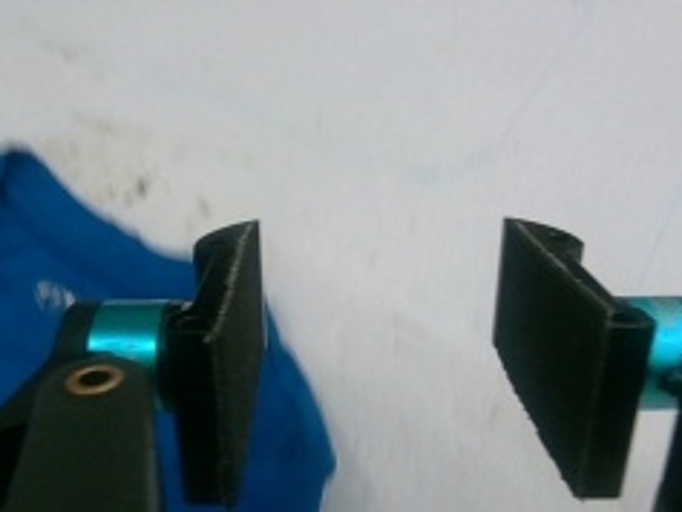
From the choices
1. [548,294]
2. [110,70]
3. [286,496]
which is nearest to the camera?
[548,294]

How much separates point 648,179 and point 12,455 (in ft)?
0.801

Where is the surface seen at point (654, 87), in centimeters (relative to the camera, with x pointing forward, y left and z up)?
(28.6, -14.0, 7.5)

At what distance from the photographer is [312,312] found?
217mm

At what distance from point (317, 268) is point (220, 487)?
0.489 ft

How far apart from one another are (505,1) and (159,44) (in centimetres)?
18.7

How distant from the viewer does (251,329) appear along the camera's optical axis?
0.318ft

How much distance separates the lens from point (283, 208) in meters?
0.250

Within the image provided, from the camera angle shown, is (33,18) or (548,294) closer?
(548,294)

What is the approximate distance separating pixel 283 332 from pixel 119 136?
0.138 meters

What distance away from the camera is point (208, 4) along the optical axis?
1.189 feet

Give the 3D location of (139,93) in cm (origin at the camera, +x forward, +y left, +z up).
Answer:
(30.8, 10.0, 8.0)

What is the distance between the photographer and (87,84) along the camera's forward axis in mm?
317

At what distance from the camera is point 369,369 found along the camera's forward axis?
0.658 ft

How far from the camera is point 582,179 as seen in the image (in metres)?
0.251

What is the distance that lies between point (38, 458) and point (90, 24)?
1.162ft

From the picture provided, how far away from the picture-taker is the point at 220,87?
0.306 meters

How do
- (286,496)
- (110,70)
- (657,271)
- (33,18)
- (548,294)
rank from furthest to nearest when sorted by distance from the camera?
(33,18) > (110,70) > (657,271) > (286,496) > (548,294)

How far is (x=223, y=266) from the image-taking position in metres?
0.093

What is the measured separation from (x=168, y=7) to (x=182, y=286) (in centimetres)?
21.5

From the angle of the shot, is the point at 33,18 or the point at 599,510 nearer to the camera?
the point at 599,510

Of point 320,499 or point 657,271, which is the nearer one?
point 320,499

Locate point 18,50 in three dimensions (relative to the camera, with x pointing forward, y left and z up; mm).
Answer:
(344, 180, 114)
